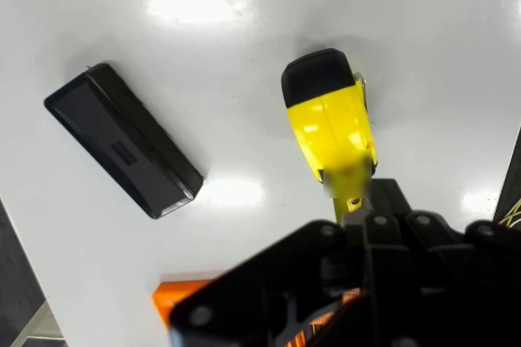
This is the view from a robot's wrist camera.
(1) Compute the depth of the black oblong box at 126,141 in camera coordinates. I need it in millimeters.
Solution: From where the picture was taken, the black oblong box at 126,141 is about 280 millimeters away.
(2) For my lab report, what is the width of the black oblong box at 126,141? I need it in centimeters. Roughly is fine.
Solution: The physical width of the black oblong box at 126,141 comes out to 5 centimeters.
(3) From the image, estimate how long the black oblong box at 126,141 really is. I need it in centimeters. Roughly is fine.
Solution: The span of the black oblong box at 126,141 along its longest direction is 12 centimeters.
